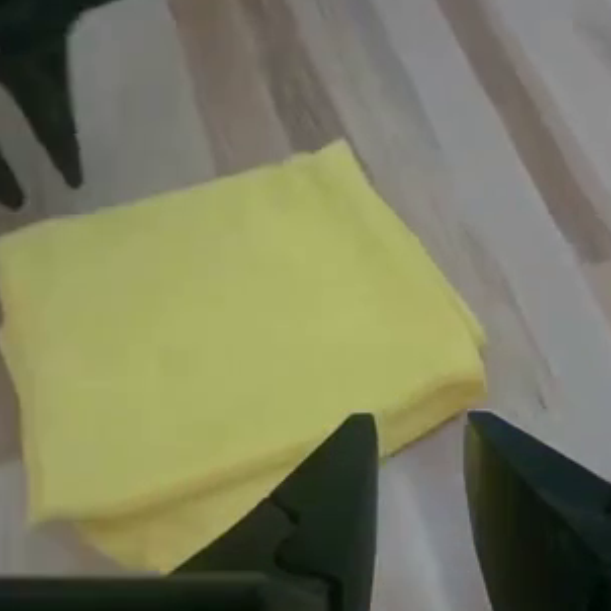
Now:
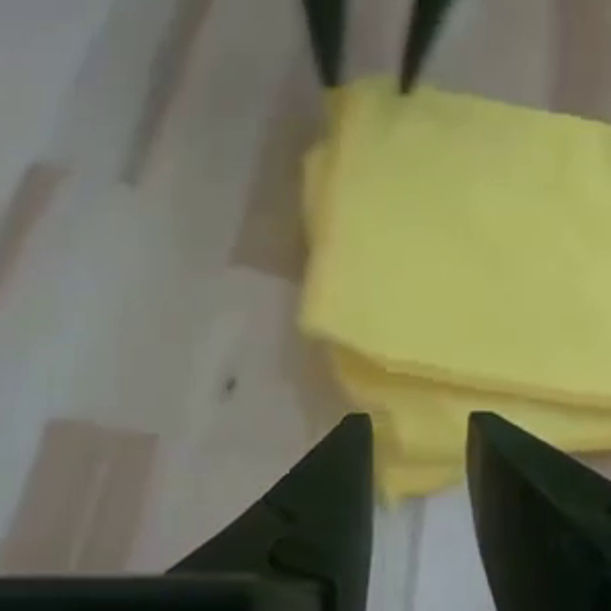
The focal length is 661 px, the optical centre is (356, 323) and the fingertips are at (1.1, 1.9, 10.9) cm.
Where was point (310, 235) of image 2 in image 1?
[21, 411]
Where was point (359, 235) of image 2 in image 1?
[62, 395]
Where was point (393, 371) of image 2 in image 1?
[139, 508]
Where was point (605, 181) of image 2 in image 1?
[280, 222]
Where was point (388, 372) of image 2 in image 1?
[136, 512]
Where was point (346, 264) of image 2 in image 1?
[59, 430]
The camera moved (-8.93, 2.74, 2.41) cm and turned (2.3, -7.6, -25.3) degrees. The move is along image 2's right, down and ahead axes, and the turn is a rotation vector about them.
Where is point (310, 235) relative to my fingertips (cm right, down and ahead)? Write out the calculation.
Match in image 1: (21, 411)
Lens distortion: small
Without the rotation = (21, 411) rotated by (-2.3, 7.6, 25.3) degrees = (111, 306)
Shift in x = 111 - 310 = -199 px
Pixels from centre = 111 - 356 = -245 px
Depth = (focal length · move right - pixels from centre · move ahead) / shift = (661 · (-8.93) - (-245) · 2.41) / (-199) = (-5902.73 - (-590.45)) / (-199) = -5312.28 / (-199) = 26.7 cm
Right of the camera = (x - centre x) · depth / focal length = (310 - 356) · 26.7 / 661 = -1.9 cm
Down from the camera = (y - centre y) · depth / focal length = (235 - 323) · 26.7 / 661 = -3.6 cm
From the fingertips = (right, down, depth) - fingertips = (-1.9, -3.6, 26.7) - (1.1, 1.9, 10.9) = (-3.0, -5.5, 15.8) cm
Between the fingers? no
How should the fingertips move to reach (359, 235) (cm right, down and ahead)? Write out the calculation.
Match in image 1: (62, 395)
Lens distortion: small
Without the rotation = (62, 395) rotated by (-2.3, 7.6, 25.3) degrees = (151, 309)
Shift in x = 151 - 359 = -208 px
Pixels from centre = 151 - 356 = -205 px
Depth = (focal length · move right - pixels from centre · move ahead) / shift = (661 · (-8.93) - (-205) · 2.41) / (-208) = (-5902.73 - (-494.05)) / (-208) = -5408.68 / (-208) = 26.0 cm
Right of the camera = (x - centre x) · depth / focal length = (359 - 356) · 26.0 / 661 = 0.1 cm
Down from the camera = (y - centre y) · depth / focal length = (235 - 323) · 26.0 / 661 = -3.5 cm
From the fingertips = (right, down, depth) - fingertips = (0.1, -3.5, 26.0) - (1.1, 1.9, 10.9) = (-1.0, -5.4, 15.1) cm
Between the fingers? no
